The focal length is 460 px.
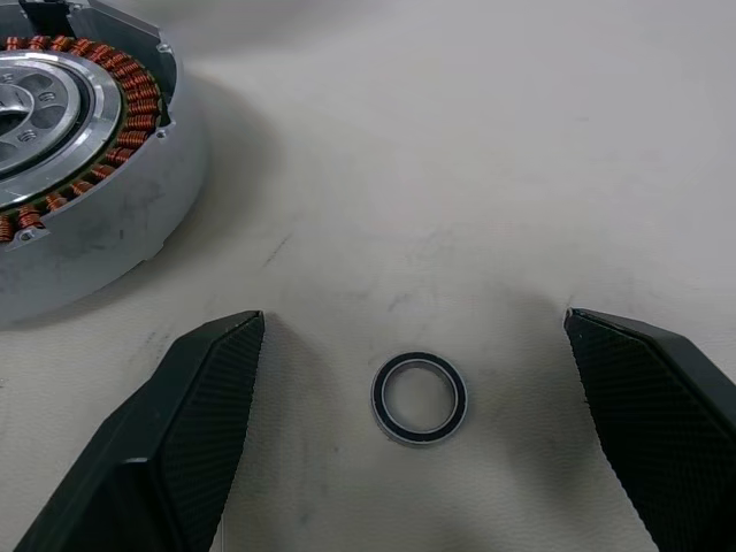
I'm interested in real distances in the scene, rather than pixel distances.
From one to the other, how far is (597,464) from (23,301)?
0.123 m

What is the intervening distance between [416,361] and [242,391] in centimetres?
3.8

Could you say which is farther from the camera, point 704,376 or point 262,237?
point 262,237

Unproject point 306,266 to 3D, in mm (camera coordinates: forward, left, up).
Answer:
(114, 14, 2)

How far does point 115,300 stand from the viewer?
10.8cm

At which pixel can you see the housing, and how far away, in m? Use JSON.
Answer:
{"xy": [68, 173], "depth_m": 0.099}

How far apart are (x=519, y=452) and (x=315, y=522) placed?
0.042 metres

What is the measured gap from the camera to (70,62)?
0.388 feet

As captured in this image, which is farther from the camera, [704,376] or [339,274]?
[339,274]

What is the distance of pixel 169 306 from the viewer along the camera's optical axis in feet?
0.353

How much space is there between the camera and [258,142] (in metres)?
0.136

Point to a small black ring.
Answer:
(421, 397)

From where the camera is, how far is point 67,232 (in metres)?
0.088

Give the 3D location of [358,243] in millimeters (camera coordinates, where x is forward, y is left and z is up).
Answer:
(118, 1, 8)

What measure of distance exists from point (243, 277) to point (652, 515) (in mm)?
93

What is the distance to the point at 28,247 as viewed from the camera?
0.085 meters

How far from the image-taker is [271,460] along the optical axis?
3.56 inches

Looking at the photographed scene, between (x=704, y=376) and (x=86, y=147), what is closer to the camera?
(x=704, y=376)

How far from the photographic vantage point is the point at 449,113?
0.469ft
